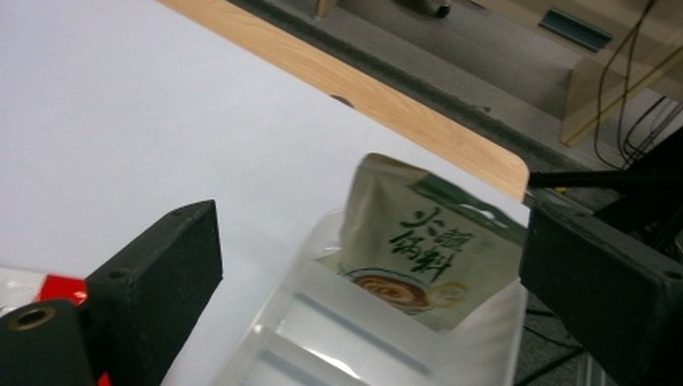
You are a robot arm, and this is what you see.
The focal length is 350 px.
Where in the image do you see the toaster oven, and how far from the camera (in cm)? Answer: no toaster oven in view
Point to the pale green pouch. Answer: (419, 258)
